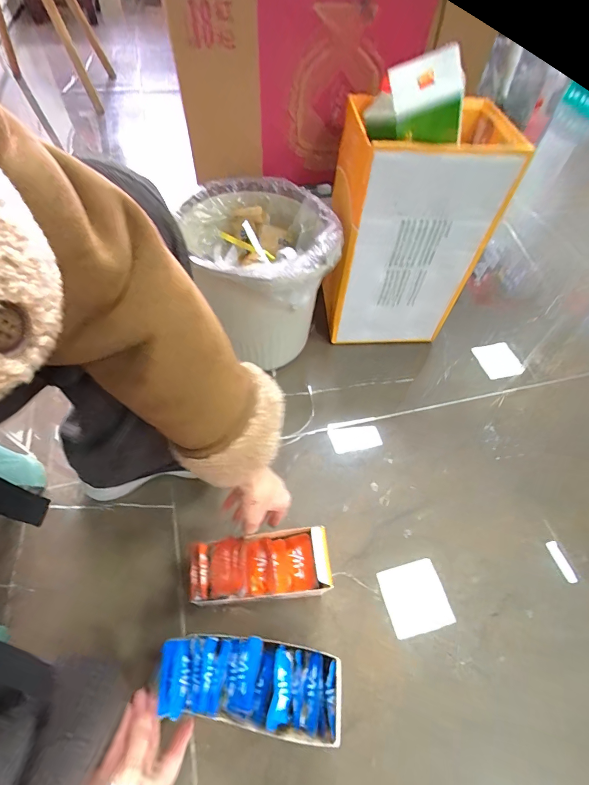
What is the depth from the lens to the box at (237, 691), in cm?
40.2
